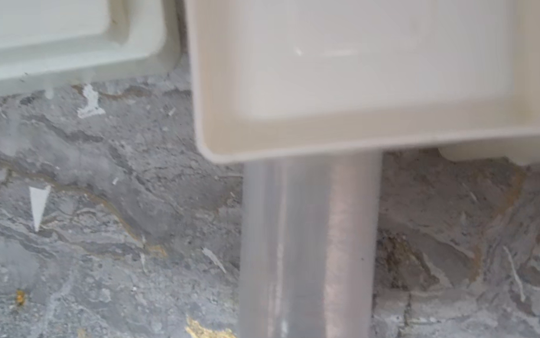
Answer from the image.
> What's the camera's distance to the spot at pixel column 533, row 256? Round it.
16cm.
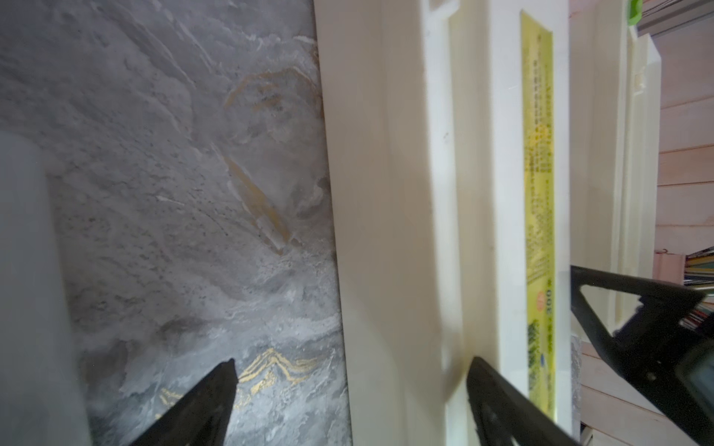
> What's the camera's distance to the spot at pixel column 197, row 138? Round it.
11cm.
